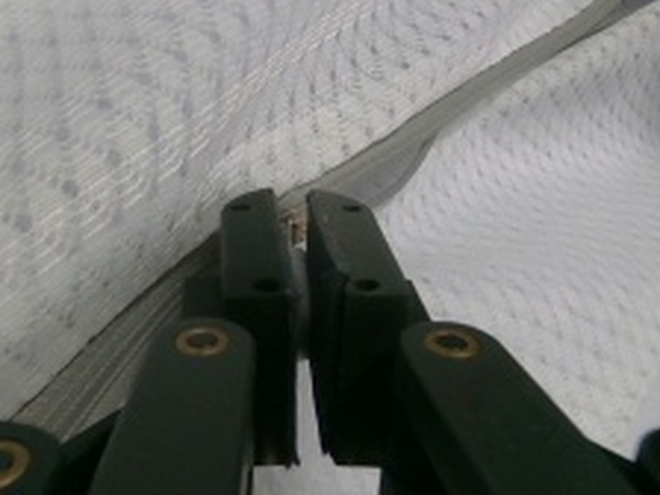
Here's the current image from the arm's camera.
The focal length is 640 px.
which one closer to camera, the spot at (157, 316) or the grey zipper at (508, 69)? spot at (157, 316)
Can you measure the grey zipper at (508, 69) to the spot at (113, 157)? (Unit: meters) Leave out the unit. 0.127
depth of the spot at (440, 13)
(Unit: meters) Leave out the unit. 0.188
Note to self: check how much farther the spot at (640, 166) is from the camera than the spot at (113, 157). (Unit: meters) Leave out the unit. 0.121
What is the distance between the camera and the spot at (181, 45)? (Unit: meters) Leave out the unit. 0.137
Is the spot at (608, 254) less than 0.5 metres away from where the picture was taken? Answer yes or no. yes
